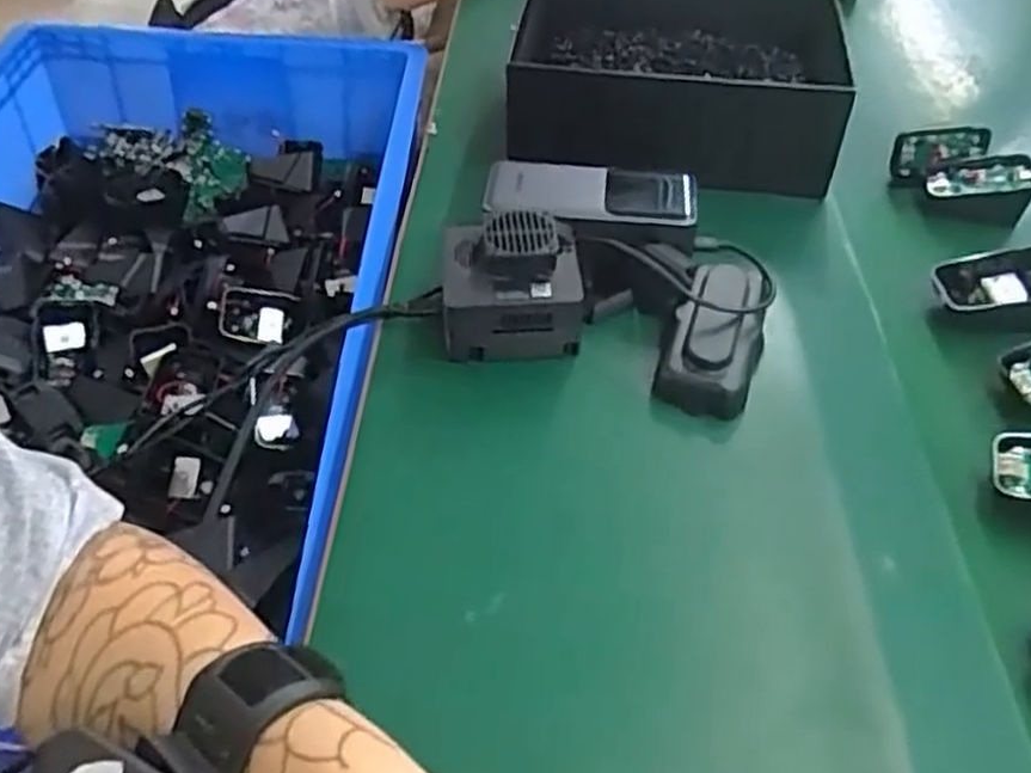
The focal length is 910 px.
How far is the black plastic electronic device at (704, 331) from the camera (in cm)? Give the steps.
Opposite edges: (729, 261), (698, 417)
Real span: about 9.1 cm
Span in the image = sqrt((729 - 698)^2 + (417 - 261)^2) = 159 px
Distance = focal length * real span / span in the image = 910 * 9.1 / 159 = 52.1 cm
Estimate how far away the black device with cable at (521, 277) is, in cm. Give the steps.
Opposite edges: (512, 210), (512, 360)
Real span: about 8.6 cm
Span in the image = 360 - 210 = 150 px
Distance = focal length * real span / span in the image = 910 * 8.6 / 150 = 52.2 cm
